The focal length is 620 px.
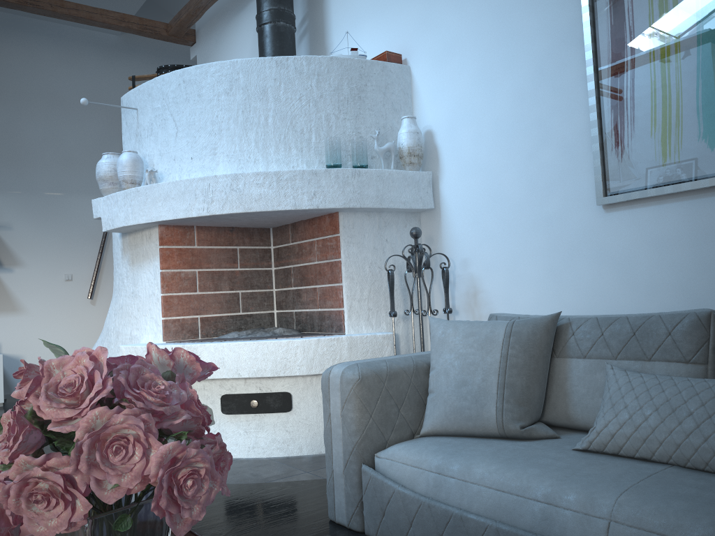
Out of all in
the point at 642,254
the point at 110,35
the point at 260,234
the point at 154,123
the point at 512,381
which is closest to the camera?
the point at 512,381

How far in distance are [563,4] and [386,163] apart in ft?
4.22

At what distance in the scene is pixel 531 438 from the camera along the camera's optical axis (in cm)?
212

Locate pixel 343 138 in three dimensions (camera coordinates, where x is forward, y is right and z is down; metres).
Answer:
(3.67, -0.08, -0.77)

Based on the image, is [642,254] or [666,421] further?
[642,254]

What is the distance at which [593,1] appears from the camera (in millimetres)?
2854

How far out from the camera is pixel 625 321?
7.00ft

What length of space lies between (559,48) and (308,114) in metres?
1.42

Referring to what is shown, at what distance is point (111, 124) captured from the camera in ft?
24.5

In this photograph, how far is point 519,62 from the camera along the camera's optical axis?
3235 mm

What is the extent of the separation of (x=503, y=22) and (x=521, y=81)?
360 millimetres

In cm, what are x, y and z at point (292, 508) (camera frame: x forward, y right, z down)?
(259, -27, 100)

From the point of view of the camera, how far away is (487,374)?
2.22 metres

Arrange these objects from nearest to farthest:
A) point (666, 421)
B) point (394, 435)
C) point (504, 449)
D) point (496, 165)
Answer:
point (666, 421), point (504, 449), point (394, 435), point (496, 165)

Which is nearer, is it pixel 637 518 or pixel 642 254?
pixel 637 518

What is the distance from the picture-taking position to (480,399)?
7.18 feet

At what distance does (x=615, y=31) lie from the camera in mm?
2769

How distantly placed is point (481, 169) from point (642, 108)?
3.13ft

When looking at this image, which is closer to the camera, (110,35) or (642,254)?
(642,254)

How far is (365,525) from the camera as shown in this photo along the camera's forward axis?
2.23 meters

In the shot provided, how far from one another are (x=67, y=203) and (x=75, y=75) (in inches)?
60.2

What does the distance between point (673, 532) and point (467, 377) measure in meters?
0.92

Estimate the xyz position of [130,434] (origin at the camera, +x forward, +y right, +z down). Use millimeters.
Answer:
(519, -190, 140)
